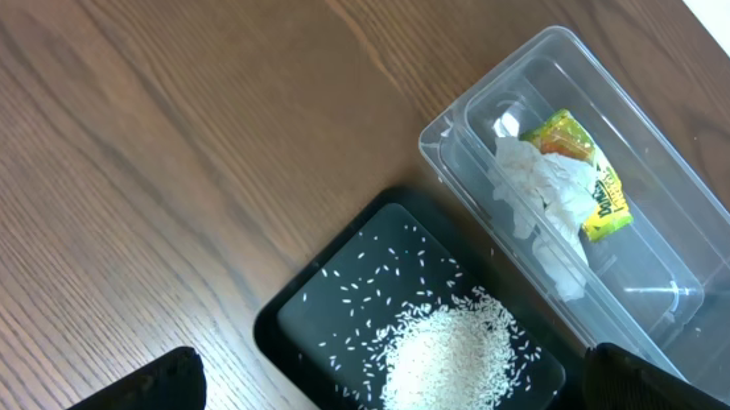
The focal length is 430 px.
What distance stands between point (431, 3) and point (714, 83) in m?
0.35

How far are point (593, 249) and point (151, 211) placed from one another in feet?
1.41

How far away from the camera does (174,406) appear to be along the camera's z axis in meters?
0.08

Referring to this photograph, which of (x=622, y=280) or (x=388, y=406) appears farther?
(x=622, y=280)

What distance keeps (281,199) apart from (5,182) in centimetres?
23.7

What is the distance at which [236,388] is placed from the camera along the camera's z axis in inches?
14.90

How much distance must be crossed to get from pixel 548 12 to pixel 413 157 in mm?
231

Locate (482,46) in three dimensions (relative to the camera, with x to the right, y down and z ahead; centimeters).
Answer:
(12.5, -16.8, 45.2)

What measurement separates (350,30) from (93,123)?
0.26 meters

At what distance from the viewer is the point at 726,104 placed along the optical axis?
47.2 centimetres

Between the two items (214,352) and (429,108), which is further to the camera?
(429,108)

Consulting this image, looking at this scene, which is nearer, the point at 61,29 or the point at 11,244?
the point at 11,244

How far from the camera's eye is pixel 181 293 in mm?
387

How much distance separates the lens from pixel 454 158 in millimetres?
418

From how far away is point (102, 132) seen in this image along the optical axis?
0.40 metres

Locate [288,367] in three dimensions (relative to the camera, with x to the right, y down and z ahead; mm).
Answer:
(-68, 146, 385)

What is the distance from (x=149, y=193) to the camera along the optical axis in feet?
1.31

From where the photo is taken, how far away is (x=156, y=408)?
0.08 m

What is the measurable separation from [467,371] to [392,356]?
0.241 ft

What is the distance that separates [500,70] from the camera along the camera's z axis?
36.7cm

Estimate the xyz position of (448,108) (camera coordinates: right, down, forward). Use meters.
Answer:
(0.085, -0.097, 0.433)
